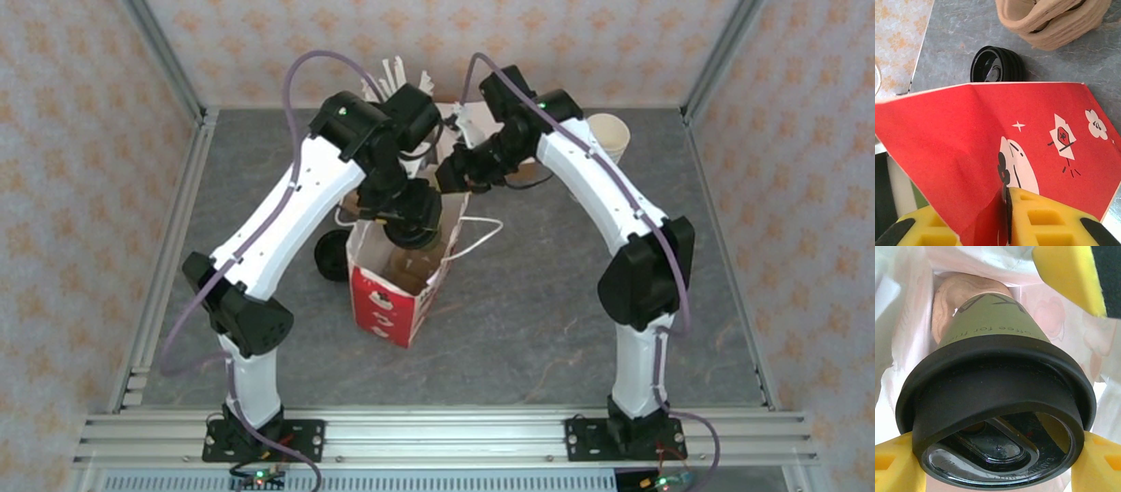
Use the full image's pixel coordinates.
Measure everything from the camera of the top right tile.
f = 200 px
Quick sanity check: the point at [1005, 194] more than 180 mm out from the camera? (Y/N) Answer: N
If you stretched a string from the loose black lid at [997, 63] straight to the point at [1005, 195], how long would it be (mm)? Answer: Approximately 266 mm
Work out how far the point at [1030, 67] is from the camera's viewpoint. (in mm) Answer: Approximately 335 mm
